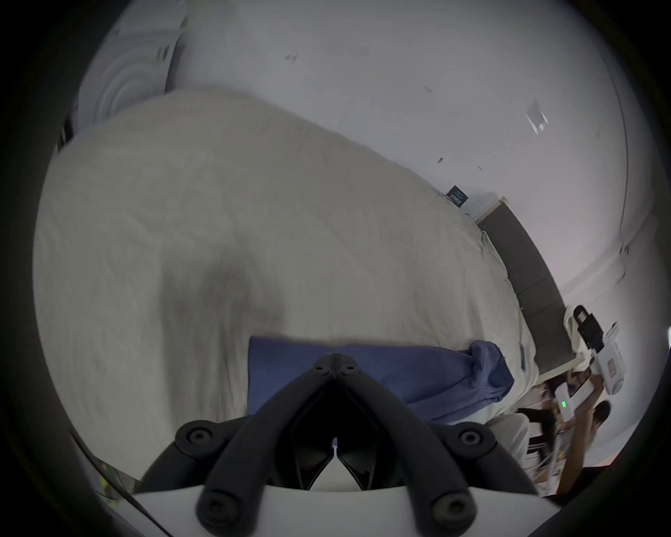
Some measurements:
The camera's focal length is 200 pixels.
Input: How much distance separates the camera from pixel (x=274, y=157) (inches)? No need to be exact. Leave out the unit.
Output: 16
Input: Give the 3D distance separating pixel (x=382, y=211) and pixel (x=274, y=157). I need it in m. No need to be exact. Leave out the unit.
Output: 0.31
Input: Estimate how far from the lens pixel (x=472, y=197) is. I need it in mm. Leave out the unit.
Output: 1154
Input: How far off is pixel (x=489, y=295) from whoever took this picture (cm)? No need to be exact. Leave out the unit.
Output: 65
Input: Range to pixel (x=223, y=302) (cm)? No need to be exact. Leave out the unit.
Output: 20
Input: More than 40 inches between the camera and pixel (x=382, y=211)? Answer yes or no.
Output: no
